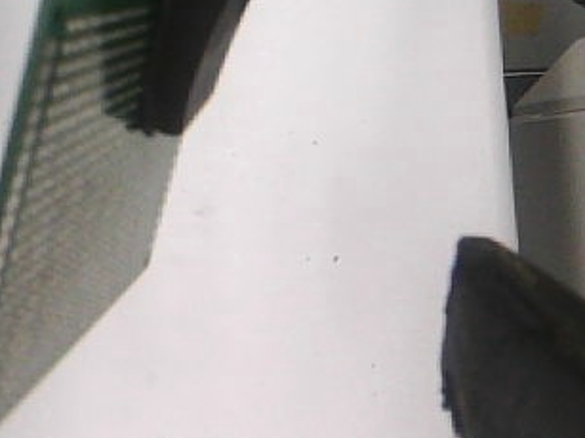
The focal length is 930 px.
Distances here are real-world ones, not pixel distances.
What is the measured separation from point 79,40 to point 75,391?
23.9 centimetres

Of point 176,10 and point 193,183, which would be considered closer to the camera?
point 176,10

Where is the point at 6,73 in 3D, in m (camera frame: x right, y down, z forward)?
(-0.103, -0.052, 0.327)

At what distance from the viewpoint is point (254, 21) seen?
1.118 feet

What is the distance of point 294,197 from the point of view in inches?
13.24

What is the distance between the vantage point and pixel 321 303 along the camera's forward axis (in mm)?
334

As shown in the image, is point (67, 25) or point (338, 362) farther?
point (338, 362)

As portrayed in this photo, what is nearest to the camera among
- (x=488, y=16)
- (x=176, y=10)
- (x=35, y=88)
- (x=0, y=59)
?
(x=35, y=88)

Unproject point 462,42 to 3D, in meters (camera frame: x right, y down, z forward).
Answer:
(0.062, -0.065, 0.350)

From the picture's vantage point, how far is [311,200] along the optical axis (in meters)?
0.34

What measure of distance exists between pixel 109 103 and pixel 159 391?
21.9cm

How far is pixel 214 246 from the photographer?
331 mm

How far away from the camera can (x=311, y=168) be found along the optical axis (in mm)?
338

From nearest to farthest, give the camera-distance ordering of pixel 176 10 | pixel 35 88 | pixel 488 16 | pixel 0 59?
pixel 35 88 → pixel 176 10 → pixel 0 59 → pixel 488 16

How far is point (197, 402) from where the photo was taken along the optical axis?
32.5 cm

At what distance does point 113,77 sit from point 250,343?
22.2 cm

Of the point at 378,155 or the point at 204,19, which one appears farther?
the point at 378,155

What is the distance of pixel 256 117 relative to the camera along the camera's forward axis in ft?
1.11

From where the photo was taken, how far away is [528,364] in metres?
0.10

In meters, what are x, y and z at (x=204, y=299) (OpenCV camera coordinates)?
(-0.030, 0.028, 0.329)

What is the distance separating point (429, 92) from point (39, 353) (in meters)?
0.24

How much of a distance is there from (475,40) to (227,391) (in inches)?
6.08

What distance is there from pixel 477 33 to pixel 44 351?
25.8cm
